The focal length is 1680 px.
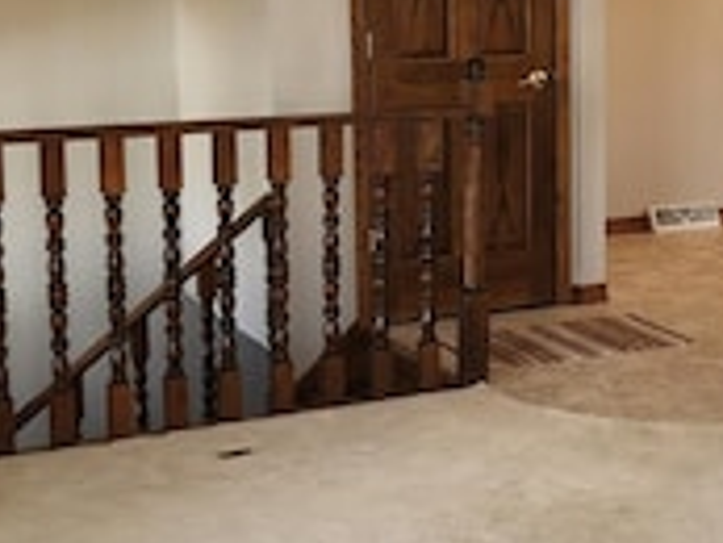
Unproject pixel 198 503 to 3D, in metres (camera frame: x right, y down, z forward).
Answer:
(-0.39, 0.58, 4.44)

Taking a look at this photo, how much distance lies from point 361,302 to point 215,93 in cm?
121

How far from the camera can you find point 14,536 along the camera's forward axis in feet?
14.0

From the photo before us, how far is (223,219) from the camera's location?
522cm

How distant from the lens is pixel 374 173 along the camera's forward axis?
5391 millimetres

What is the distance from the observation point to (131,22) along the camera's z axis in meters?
7.02

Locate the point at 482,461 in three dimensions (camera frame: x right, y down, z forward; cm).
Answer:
(33, 52, 464)

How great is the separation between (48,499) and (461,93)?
93.3 inches

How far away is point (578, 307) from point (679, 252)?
43.8 inches

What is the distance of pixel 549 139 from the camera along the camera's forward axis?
21.0ft

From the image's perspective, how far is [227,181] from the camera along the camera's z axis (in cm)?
514

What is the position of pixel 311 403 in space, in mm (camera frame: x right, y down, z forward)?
(-154, 445, 5902)

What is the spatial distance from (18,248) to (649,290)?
248cm

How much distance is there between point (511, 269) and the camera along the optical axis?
21.2 ft

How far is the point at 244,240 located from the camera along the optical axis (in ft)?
20.9

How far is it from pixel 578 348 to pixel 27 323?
8.01 feet

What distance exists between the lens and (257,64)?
241 inches
